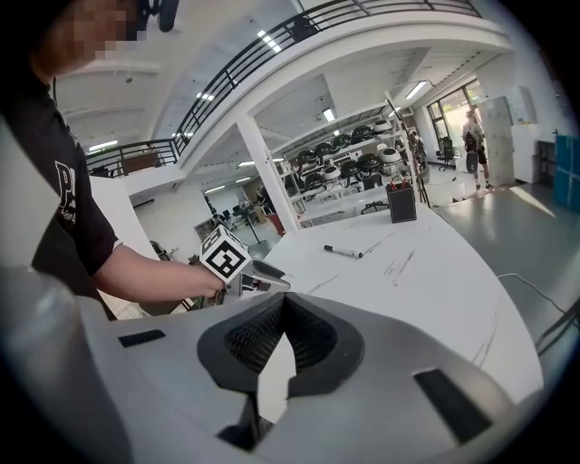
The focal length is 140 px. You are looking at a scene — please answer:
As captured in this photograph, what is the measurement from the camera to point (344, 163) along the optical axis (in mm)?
1993

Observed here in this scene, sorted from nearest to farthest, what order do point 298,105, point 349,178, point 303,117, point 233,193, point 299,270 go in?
point 299,270 → point 349,178 → point 298,105 → point 303,117 → point 233,193

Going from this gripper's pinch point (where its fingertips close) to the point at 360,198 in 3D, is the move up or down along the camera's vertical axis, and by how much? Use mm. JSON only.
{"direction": "up", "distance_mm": 562}

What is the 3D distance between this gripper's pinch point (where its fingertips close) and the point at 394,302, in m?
0.243

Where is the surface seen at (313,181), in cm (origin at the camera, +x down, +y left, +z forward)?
(-76.6, -40.2, 217.5)

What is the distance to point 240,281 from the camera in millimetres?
241

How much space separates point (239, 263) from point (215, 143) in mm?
3159

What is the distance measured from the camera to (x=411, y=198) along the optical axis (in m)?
0.355

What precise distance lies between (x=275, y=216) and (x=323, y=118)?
2.907 meters

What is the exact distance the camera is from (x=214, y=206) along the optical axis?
15.836 ft

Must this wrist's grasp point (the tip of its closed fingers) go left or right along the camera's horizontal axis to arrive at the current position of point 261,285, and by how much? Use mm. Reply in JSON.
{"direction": "left", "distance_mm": 49}

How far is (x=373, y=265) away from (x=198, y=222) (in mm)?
5383

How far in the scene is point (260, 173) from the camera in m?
2.256

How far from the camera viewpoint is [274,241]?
127.05 inches

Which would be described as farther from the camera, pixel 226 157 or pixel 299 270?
pixel 226 157

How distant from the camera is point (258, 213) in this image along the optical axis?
5468 millimetres

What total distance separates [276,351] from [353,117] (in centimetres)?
248.0

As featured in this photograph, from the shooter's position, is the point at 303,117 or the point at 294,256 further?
the point at 303,117

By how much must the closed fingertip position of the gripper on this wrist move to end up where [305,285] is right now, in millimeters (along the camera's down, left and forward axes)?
(105, -54, 255)

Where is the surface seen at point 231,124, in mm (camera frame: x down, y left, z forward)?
(-1849, 1019, 2002)

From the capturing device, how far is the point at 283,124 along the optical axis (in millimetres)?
3308

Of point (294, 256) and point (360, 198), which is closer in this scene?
point (294, 256)

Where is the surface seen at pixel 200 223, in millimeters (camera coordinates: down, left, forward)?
(-170, 3189, 4478)

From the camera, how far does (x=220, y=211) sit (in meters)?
4.969

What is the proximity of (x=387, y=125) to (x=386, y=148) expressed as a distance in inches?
13.86

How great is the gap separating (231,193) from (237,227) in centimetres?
144.6

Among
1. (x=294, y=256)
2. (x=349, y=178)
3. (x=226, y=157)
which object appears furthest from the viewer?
(x=226, y=157)
